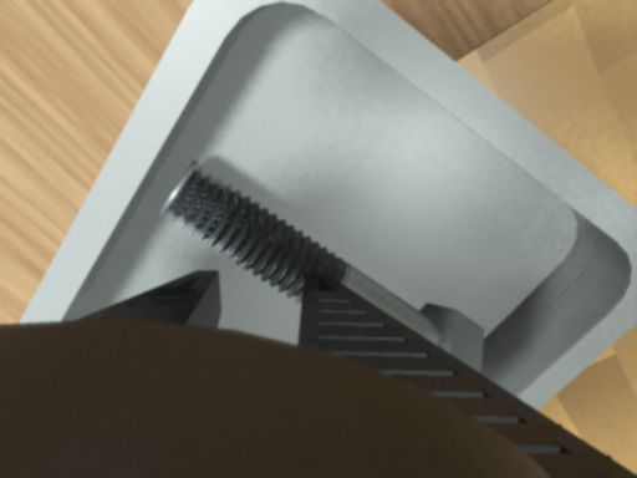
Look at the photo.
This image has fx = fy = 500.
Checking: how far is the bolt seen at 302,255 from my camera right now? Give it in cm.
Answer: Approximately 11.9 centimeters
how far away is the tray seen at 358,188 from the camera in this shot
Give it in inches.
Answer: Approximately 5.1 inches
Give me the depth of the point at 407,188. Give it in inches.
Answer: Approximately 5.1 inches
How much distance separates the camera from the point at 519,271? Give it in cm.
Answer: Approximately 14.0 centimeters
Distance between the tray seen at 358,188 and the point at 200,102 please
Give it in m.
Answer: Approximately 0.044 meters
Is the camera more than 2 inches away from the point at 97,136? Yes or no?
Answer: Yes
